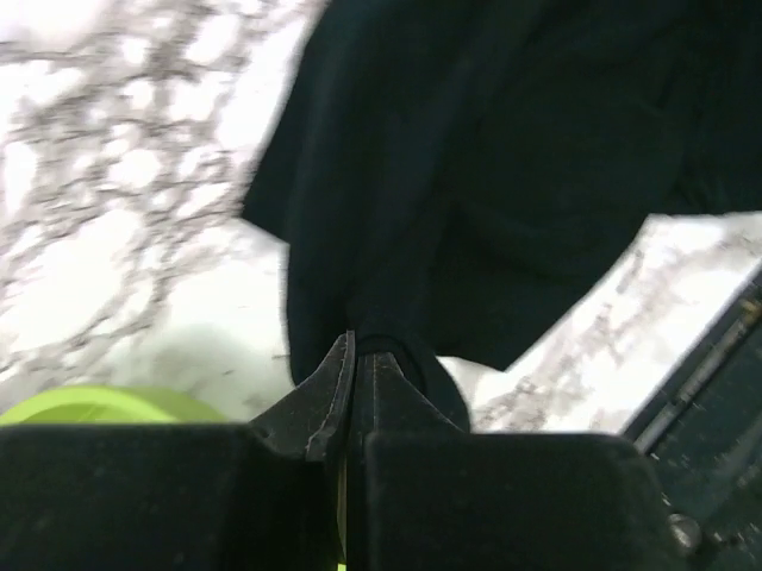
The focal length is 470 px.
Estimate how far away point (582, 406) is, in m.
0.316
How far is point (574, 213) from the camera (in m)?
0.288
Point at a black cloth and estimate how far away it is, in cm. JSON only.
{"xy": [469, 155], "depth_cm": 27.9}
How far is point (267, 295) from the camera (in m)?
0.299
